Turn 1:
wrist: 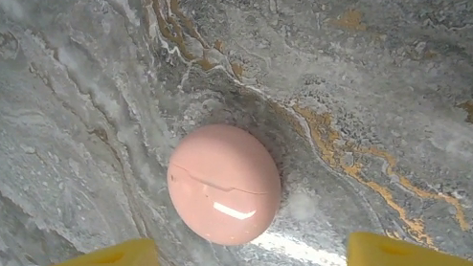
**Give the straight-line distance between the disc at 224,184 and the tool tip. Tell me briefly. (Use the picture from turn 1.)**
My estimate: 1.8 inches.

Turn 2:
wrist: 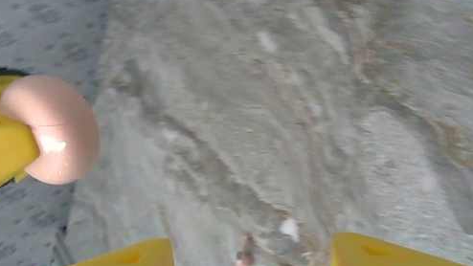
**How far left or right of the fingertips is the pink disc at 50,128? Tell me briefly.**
3.2 inches to the left, approximately.

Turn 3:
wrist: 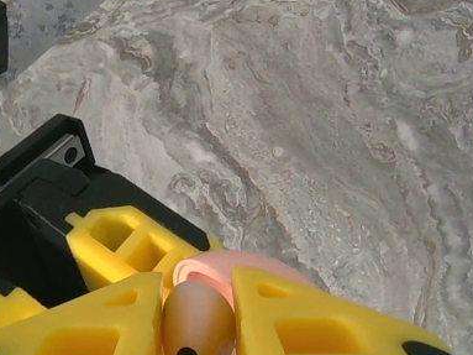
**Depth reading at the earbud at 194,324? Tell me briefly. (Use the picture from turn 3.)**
Somewhere near 3.2 inches.

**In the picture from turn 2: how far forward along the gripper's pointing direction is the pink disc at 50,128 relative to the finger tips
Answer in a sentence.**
I'd say 2.5 inches.

